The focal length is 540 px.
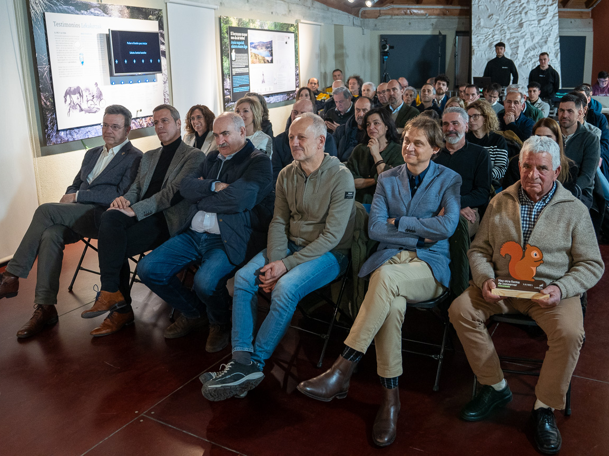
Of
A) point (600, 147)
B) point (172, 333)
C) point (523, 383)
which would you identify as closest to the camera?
point (523, 383)

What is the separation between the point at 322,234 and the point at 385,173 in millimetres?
464

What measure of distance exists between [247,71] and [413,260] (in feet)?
21.4

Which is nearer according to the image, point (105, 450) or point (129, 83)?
point (105, 450)

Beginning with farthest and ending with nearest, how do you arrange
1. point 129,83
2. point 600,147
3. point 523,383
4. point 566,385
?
point 129,83 → point 600,147 → point 523,383 → point 566,385

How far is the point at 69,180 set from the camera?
514 centimetres

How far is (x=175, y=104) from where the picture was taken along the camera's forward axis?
261 inches

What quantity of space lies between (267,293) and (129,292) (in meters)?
1.09

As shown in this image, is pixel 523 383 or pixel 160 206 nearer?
pixel 523 383

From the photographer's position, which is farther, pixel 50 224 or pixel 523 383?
pixel 50 224

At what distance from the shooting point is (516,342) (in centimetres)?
300

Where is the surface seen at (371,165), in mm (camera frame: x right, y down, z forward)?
(454, -424, 3685)

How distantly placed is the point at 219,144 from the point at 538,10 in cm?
1249

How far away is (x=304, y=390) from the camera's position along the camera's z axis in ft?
7.93

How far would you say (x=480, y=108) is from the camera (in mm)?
3851

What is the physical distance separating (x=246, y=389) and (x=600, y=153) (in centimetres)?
361

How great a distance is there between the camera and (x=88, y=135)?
5.27 metres

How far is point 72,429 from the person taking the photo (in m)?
2.35

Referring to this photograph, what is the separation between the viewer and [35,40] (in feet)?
15.1

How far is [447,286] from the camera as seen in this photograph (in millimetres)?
2569

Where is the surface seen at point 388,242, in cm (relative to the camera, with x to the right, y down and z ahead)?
(41, 7, 267)

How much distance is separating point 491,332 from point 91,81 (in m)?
4.28

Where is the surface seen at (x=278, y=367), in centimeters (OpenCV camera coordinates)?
(-13, 72, 282)
